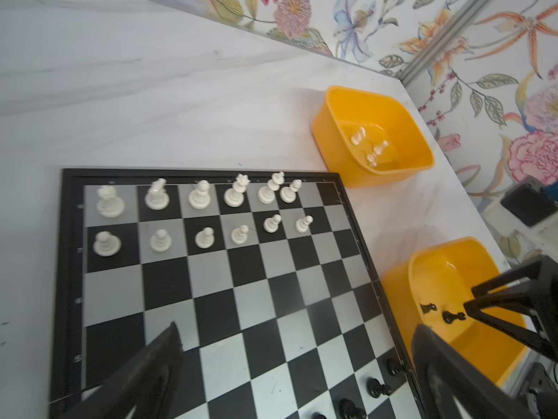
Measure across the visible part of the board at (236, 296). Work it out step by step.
Actual size ≈ 32.3 cm
Endpoints: (56, 293), (385, 299)
Size in the image = √((385 - 56)² + (299 - 293)²) = 329 px
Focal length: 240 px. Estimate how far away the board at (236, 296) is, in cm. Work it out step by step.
Depth = focal length · actual size / size in the image = 240 · 32.3 / 329 = 23.6 cm
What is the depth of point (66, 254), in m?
0.178
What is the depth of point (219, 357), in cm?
19.7
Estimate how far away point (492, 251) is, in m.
0.568
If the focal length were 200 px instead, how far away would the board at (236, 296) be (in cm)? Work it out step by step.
Depth = focal length · actual size / size in the image = 200 · 32.3 / 329 = 19.6 cm
